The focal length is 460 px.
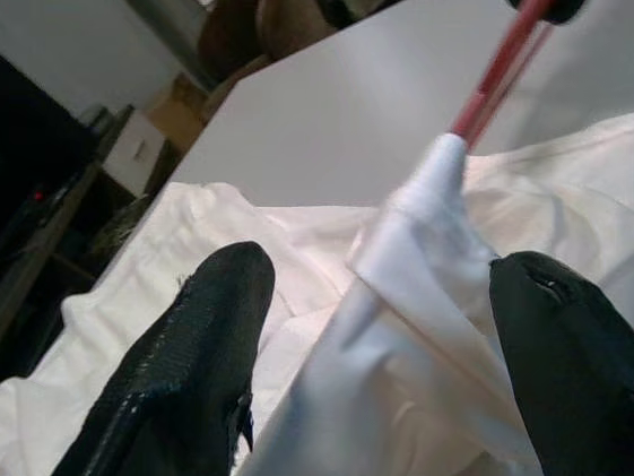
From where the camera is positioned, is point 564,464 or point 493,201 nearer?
point 564,464

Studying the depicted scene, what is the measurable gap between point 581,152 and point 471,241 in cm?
22.5

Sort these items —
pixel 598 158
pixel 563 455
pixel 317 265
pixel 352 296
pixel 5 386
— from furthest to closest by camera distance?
pixel 5 386 > pixel 317 265 > pixel 598 158 > pixel 352 296 > pixel 563 455

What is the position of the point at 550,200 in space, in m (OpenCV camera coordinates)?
(0.147, -0.023, 0.280)

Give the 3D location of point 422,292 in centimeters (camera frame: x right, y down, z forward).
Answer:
(2.4, 1.3, 10.5)

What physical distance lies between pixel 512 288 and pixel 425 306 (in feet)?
0.075

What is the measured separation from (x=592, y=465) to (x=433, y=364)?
0.052 meters

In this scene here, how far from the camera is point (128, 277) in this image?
0.613 m

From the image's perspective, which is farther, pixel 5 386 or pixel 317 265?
pixel 5 386

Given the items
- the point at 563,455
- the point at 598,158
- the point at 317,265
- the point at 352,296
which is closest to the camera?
the point at 563,455

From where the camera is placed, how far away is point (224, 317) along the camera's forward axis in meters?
0.072

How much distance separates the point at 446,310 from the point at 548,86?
0.314 meters

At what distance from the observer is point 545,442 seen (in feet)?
0.242

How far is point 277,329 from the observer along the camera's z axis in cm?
35.8

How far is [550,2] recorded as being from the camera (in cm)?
18.0

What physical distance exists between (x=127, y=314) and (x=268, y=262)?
1.644 feet

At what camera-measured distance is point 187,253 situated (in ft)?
1.802

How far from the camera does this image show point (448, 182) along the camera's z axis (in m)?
0.120

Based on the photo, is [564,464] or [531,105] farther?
[531,105]

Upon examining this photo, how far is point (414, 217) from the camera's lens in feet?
0.365

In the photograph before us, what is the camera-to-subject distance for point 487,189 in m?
0.319

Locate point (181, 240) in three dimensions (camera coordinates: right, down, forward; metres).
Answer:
(-0.169, 0.003, 0.581)

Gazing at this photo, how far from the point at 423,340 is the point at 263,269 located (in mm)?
43
